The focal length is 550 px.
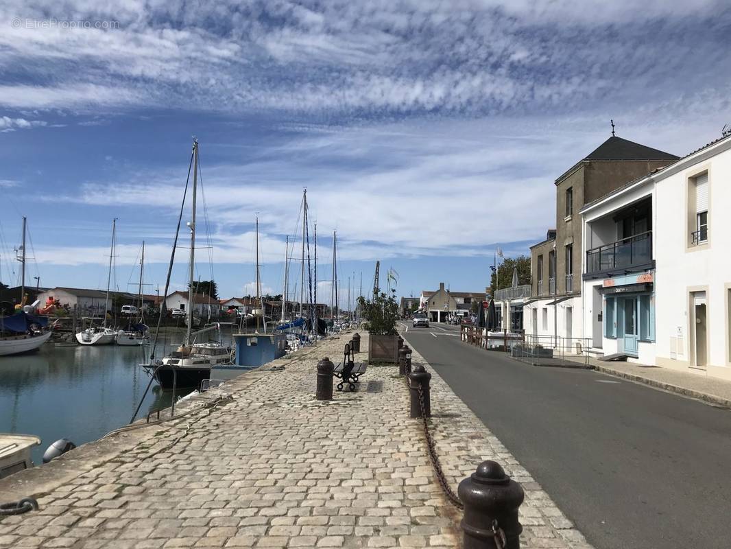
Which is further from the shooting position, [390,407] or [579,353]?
[579,353]

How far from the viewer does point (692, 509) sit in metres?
5.01

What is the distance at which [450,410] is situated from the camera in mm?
9789

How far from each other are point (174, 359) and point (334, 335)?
89.3 ft

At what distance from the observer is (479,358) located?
22391 millimetres

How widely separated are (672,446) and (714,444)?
0.74 m

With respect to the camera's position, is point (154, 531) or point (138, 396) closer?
point (154, 531)

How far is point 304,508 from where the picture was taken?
4906mm

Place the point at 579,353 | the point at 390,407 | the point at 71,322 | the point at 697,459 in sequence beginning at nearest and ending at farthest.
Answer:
the point at 697,459, the point at 390,407, the point at 579,353, the point at 71,322

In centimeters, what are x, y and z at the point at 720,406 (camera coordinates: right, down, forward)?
(727, 271, 1130)

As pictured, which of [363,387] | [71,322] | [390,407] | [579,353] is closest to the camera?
[390,407]

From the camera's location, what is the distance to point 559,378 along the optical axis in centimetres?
1584

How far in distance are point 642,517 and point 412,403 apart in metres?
4.65

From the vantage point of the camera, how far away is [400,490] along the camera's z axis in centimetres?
541

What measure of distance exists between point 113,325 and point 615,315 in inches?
2441

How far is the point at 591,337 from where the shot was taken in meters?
24.7

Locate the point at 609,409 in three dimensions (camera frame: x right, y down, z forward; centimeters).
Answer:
(464, 257, 1051)

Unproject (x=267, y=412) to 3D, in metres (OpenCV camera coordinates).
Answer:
(-1.72, 2.41, 9.66)

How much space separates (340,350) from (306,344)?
1053 centimetres

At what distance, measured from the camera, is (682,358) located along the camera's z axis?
17078 millimetres

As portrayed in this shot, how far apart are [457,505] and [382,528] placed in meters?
0.82

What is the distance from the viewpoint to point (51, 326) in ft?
197

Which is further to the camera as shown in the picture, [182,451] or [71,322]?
[71,322]
